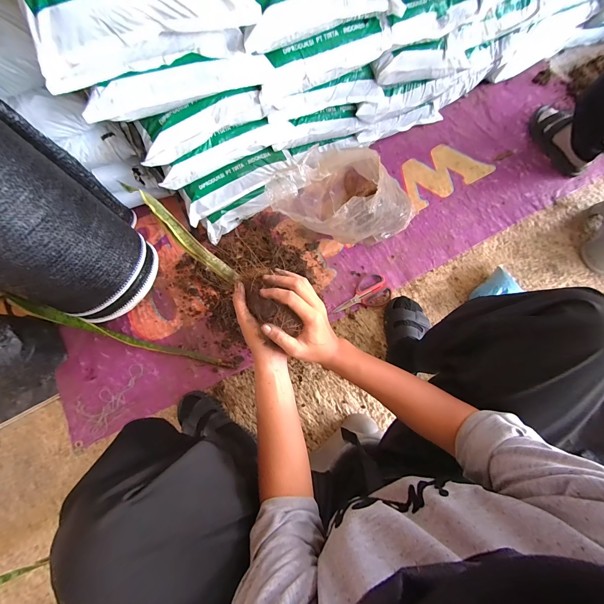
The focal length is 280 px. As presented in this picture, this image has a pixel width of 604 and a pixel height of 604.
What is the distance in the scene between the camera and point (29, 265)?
517 millimetres

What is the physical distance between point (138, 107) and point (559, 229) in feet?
3.592

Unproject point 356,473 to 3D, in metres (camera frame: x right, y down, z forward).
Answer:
(0.087, 0.272, 0.442)

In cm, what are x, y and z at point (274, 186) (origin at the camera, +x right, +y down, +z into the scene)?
(-6.9, -29.3, 70.8)

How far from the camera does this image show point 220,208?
30.28 inches

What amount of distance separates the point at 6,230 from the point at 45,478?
1.953 ft

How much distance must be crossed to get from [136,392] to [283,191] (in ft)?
2.103

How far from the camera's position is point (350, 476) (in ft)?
1.454

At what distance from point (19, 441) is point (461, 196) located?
137.8cm

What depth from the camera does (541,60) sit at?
96.6cm

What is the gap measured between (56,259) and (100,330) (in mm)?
258

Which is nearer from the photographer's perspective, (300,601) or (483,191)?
(300,601)

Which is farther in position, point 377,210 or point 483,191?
point 483,191

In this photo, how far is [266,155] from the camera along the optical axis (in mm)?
735

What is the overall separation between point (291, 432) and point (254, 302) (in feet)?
0.595

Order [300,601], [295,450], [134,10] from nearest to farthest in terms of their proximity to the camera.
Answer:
[300,601]
[295,450]
[134,10]

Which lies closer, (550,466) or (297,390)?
(550,466)

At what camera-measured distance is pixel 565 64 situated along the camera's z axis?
986mm

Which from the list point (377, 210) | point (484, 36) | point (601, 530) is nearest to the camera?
point (601, 530)

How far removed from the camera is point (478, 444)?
31.4 centimetres

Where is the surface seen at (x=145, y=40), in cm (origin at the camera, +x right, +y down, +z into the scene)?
(-26.0, -43.5, 46.3)

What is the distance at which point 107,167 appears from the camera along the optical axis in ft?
2.370

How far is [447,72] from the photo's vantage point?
2.640 ft
